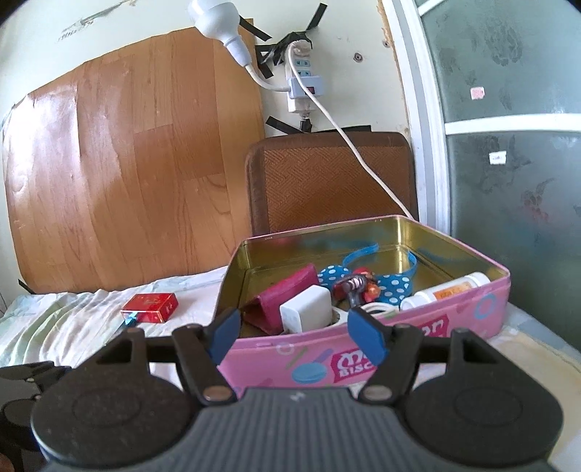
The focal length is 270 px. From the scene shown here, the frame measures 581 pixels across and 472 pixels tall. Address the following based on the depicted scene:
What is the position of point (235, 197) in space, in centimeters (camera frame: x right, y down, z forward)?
(-12.6, -10.7, 53.1)

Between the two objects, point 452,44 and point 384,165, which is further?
point 384,165

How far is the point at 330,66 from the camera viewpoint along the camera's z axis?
0.486 m

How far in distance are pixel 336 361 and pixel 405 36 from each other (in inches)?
25.68

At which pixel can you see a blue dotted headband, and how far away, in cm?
(394, 288), 33.9 cm

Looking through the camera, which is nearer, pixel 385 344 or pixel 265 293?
pixel 385 344

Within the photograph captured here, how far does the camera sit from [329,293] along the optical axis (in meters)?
0.303

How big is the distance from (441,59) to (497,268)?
1.410ft

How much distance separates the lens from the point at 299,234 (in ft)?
1.621

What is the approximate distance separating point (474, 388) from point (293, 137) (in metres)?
0.522

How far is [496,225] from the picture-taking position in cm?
38.1

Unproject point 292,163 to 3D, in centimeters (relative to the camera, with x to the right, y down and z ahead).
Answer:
(-0.9, -16.8, 50.8)

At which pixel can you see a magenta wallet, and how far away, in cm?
[281, 298], 31.1 cm

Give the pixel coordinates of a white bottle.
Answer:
(446, 291)

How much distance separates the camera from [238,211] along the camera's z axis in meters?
0.540

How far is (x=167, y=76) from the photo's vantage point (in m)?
0.419

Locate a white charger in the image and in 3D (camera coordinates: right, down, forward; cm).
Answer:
(306, 314), at (1.0, 6.7, 28.0)

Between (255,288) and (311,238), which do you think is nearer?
(255,288)

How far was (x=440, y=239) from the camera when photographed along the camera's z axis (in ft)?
1.190

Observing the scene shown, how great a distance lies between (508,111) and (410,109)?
0.270m

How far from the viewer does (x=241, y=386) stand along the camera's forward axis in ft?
0.694
